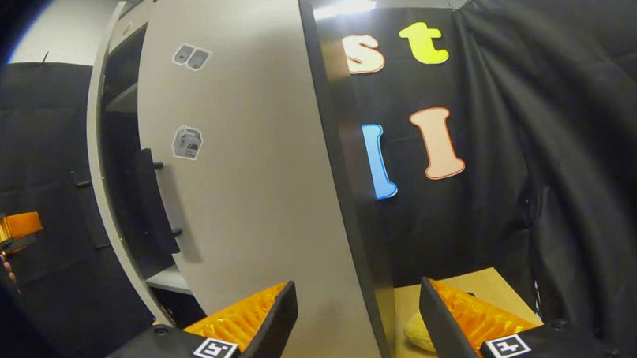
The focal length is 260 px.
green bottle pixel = No green bottle in view
